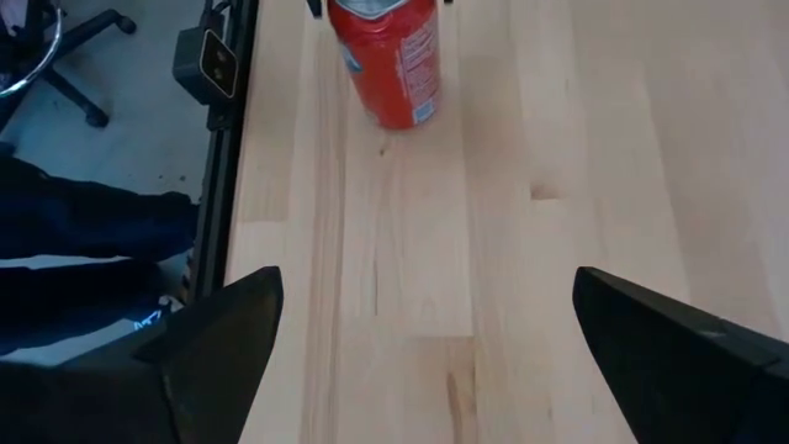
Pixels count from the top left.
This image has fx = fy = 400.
Gripper needs to go left or right to reach the red can seen at <385, 28>? -> left
How much further along its pointing direction must the tool tip go to reach the level of the red can seen at <385, 28> in mm? Just the number. -> 148
Using the camera on the wrist, should the hand be nudged up or down to point right at the red can seen at <385, 28>? -> up
